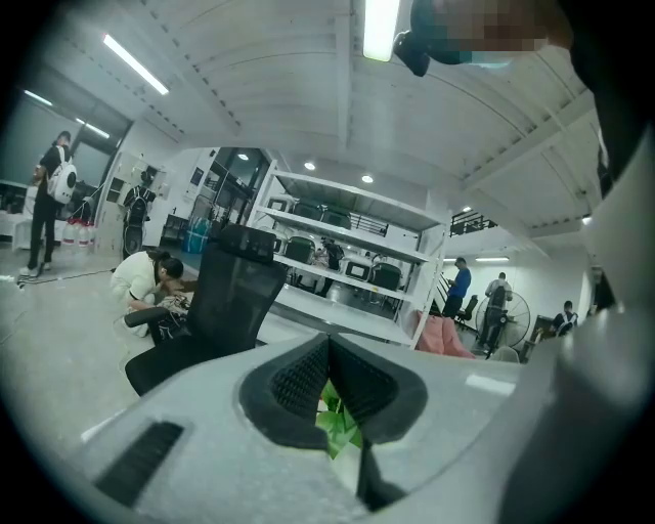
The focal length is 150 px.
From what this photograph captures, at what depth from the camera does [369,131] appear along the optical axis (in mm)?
1707

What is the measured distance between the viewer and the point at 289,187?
1814 mm

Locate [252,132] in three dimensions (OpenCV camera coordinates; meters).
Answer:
(-1.310, -2.175, 2.084)

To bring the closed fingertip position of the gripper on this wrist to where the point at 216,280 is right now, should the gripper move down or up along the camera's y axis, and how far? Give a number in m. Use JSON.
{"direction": "down", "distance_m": 0.076}

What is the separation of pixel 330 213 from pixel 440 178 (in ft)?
6.259

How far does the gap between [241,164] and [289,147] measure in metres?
4.306

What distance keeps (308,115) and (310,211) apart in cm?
146.8

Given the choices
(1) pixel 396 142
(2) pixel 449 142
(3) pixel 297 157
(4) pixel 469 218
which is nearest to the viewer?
(2) pixel 449 142

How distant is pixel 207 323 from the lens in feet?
2.263

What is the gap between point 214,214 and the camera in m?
4.454

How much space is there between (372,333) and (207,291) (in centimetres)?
136.5

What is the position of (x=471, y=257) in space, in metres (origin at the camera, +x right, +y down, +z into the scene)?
(5.072, -0.006, 4.306)

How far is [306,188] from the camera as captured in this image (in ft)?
5.611

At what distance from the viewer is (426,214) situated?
1405 millimetres

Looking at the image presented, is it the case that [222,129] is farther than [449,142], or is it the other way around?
[222,129]

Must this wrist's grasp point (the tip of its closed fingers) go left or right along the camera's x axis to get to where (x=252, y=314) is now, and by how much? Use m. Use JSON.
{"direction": "left", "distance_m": 0.396}

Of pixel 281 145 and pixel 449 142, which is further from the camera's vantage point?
pixel 281 145

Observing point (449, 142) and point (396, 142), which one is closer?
point (449, 142)

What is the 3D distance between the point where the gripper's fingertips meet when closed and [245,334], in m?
0.810

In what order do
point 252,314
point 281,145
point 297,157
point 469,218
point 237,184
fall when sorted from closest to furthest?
1. point 252,314
2. point 281,145
3. point 469,218
4. point 237,184
5. point 297,157

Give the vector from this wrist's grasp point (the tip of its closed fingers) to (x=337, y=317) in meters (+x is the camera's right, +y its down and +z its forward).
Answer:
(0.086, 0.555, 1.384)

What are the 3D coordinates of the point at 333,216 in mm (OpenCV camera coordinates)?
(54, -421, 1542)

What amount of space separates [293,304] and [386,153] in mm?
2428

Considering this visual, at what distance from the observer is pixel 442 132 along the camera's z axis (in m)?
1.266

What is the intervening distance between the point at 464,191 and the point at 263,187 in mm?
2772

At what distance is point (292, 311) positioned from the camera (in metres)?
2.084

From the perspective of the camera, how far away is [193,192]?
10.631 feet
